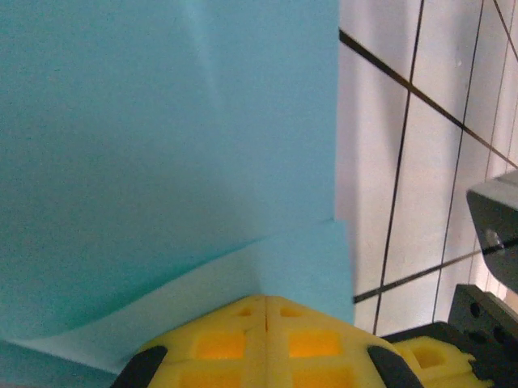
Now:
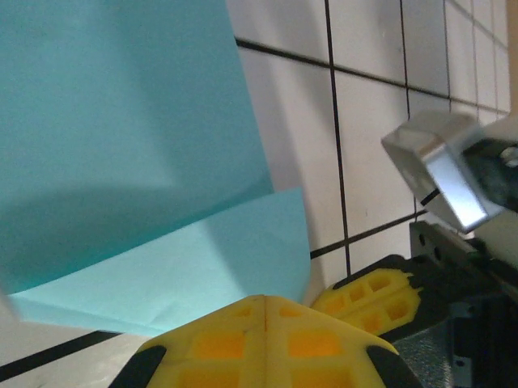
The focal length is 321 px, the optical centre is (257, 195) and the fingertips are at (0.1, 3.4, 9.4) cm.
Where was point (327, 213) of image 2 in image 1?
[371, 254]
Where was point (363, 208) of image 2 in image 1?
[402, 253]
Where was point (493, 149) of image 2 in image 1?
out of view
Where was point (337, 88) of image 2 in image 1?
[410, 111]
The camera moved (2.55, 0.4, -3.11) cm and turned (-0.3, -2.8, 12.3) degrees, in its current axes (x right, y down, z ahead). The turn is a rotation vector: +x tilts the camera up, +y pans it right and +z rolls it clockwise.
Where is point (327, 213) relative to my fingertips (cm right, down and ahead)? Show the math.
In image 1: (371, 254)
Lens distortion: small
With the camera's turn undone = (371, 254) rotated by (0.3, 2.8, -12.3) degrees = (399, 226)
Disparity in x = 399 - 327 = 72 px
Pixels from centre = 399 - 257 = 142 px
Depth = (focal length * move right - pixels from centre * move ahead) / disparity = (321 * 2.55 - 142 * (-3.11)) / 72 = (818.55 - (-441.62)) / 72 = 1260.17 / 72 = 17.5 cm
Right of the camera = (x - centre x) * depth / focal length = (327 - 257) * 17.5 / 321 = 3.8 cm
Down from the camera = (y - centre y) * depth / focal length = (213 - 195) * 17.5 / 321 = 1.0 cm
From the fingertips = (right, down, depth) - fingertips = (3.8, 1.0, 17.5) - (0.1, 3.4, 9.4) = (3.7, -2.4, 8.1) cm
Between the fingers? no
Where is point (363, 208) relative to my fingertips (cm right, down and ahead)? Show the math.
In image 1: (402, 253)
Lens distortion: small
With the camera's turn undone = (402, 253) rotated by (0.3, 2.8, -12.3) degrees = (430, 218)
Disparity in x = 430 - 363 = 67 px
Pixels from centre = 430 - 257 = 173 px
Depth = (focal length * move right - pixels from centre * move ahead) / disparity = (321 * 2.55 - 173 * (-3.11)) / 67 = (818.55 - (-538.03)) / 67 = 1356.58 / 67 = 20.2 cm
Right of the camera = (x - centre x) * depth / focal length = (363 - 257) * 20.2 / 321 = 6.7 cm
Down from the camera = (y - centre y) * depth / focal length = (208 - 195) * 20.2 / 321 = 0.8 cm
From the fingertips = (right, down, depth) - fingertips = (6.7, 0.8, 20.2) - (0.1, 3.4, 9.4) = (6.6, -2.6, 10.8) cm
Between the fingers? no
